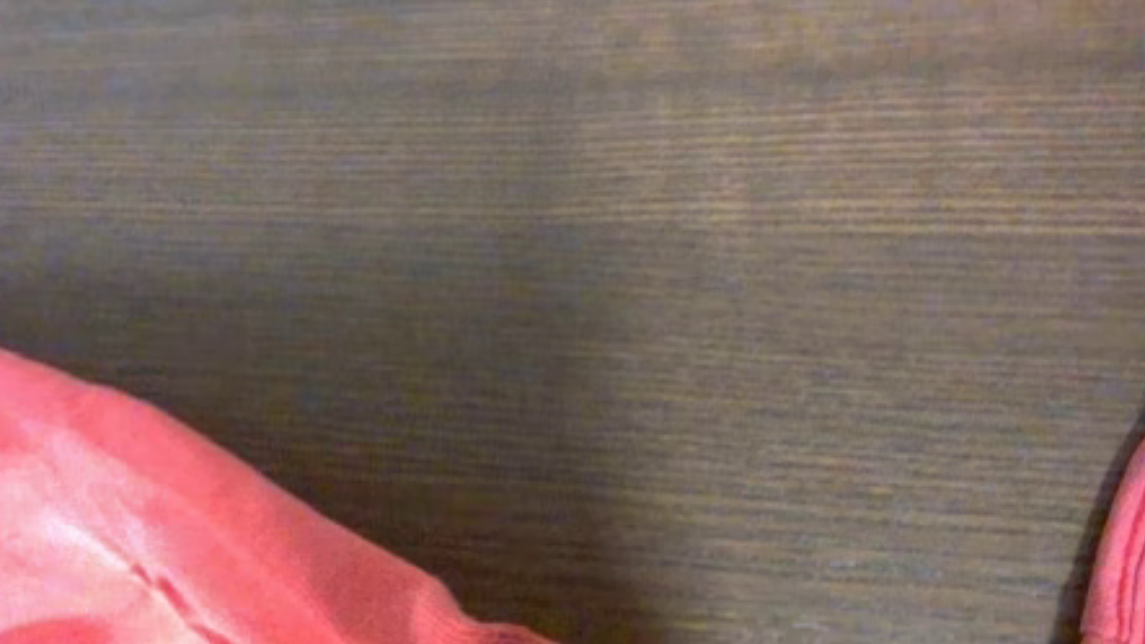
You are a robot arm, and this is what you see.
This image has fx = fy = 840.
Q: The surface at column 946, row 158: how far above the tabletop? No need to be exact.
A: It's 0mm up.
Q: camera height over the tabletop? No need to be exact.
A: The camera is at 213mm.
